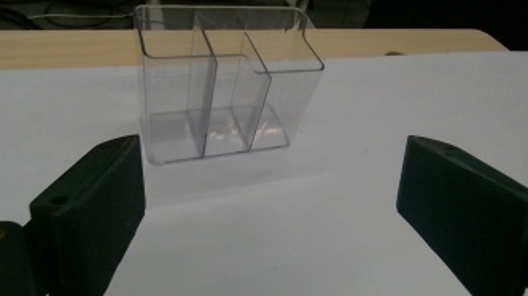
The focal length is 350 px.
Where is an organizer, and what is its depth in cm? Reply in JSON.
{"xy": [234, 67], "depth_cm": 23.1}
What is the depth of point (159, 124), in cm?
24.9
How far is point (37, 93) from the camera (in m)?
0.30
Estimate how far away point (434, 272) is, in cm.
25.7
